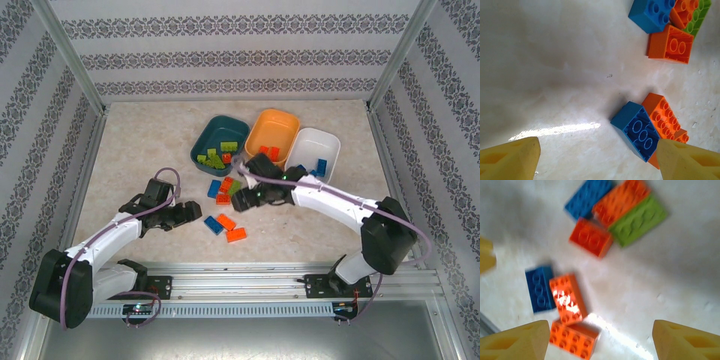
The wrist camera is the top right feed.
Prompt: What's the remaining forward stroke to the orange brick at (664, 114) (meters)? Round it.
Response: 0.08 m

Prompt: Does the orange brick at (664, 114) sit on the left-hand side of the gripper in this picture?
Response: no

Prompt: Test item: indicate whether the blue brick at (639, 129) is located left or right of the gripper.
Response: right

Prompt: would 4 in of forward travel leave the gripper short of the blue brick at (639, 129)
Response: no

